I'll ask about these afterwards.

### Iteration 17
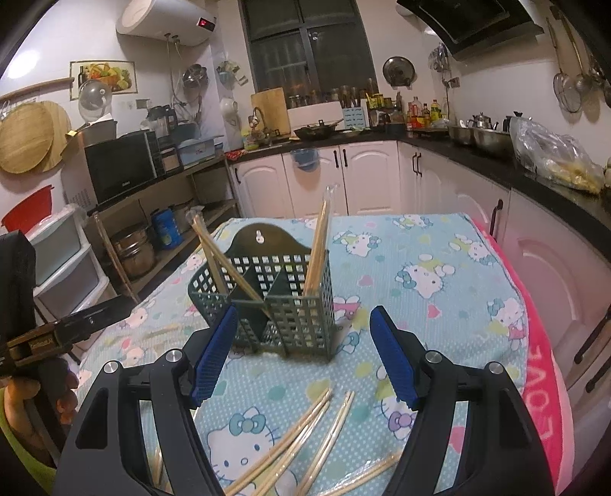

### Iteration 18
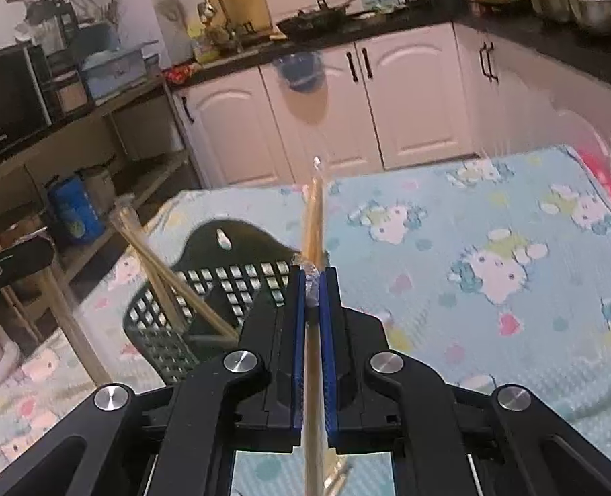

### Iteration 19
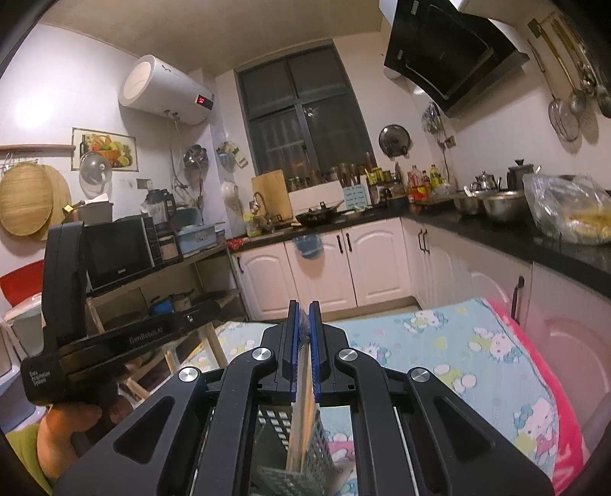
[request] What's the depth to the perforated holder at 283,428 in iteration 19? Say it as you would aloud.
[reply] twenty centimetres
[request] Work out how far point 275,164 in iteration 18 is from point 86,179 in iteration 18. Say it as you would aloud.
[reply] eighty-seven centimetres
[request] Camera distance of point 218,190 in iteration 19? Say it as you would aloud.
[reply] one hundred ninety-two centimetres
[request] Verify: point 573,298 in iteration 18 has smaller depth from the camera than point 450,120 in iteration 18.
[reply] yep
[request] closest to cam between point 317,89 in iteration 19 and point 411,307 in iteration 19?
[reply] point 411,307 in iteration 19
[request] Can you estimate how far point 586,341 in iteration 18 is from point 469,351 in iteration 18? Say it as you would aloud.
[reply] eleven centimetres
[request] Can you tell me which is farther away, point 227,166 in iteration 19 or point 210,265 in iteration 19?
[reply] point 227,166 in iteration 19
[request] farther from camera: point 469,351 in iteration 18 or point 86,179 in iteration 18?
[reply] point 86,179 in iteration 18
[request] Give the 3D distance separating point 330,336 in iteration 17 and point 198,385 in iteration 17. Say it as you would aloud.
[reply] twenty-five centimetres
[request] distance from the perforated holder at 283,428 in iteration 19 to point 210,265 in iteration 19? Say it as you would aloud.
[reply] one hundred seventy-one centimetres
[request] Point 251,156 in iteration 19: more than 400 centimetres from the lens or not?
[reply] nope
